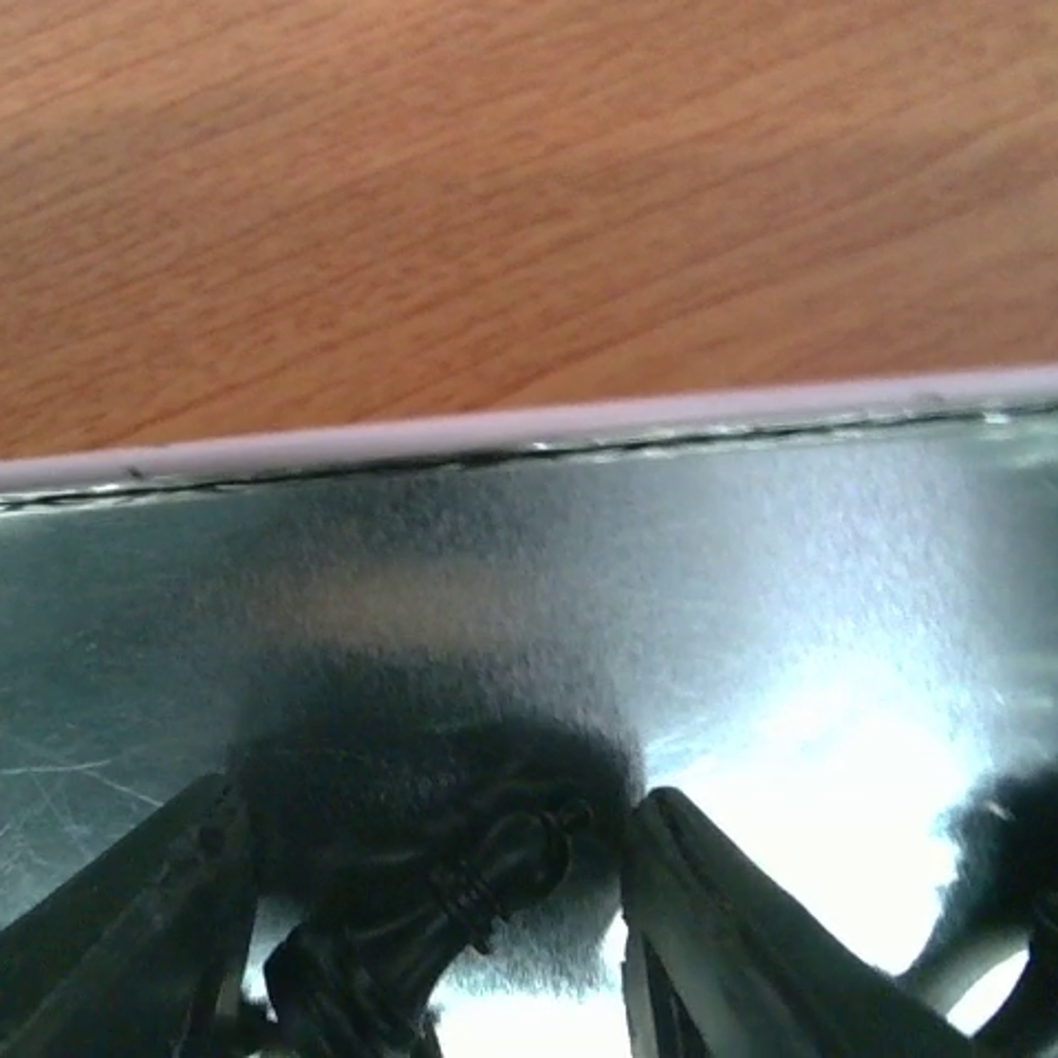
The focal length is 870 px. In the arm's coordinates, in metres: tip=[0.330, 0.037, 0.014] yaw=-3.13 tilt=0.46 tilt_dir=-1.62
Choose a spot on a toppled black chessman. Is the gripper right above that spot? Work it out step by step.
Toppled black chessman: pixel (437, 893)
Spot straight below the gripper: (447, 806)
Offset right in the picture ≈ -0.002 m
Offset up in the picture ≈ -0.010 m
Picture right, in the arm's axes = (cos(yaw), sin(yaw)) = (cos(-3.13), sin(-3.13)) = (-1.000, -0.012)
Picture up, in the arm's axes = (-sin(yaw), cos(yaw)) = (0.012, -1.000)
Move = offset right × picture right + offset up × picture up = -0.002 × (-1.000, -0.012) + (-0.010) × (0.012, -1.000) = (0.002, 0.010) m
Goal = tip + move = (0.330, 0.037) + (0.002, 0.010) = (0.332, 0.047) m
Distance to move = √(0.002² + 0.010²) = 0.010 m
Lined up (within 0.02 m)? 0.010 < 0.02, so yes
